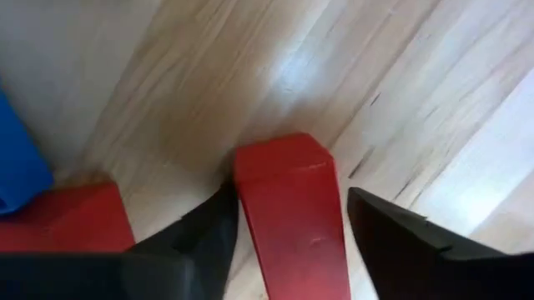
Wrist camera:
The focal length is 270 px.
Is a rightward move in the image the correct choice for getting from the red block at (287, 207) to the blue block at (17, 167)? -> no
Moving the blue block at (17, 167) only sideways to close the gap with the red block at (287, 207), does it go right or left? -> right
